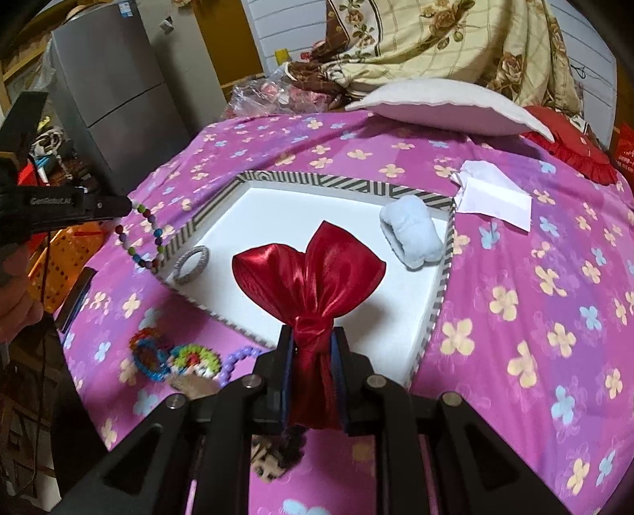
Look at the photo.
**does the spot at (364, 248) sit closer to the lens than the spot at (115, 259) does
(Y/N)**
Y

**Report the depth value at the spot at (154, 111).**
It's 994 mm away.

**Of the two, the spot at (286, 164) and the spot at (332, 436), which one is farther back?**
That's the spot at (286, 164).

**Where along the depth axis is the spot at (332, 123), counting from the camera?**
Estimated at 583 mm.

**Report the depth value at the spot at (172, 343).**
Somewhere near 238 mm.

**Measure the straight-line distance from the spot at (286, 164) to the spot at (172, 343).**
Roughly 370 mm in a straight line.

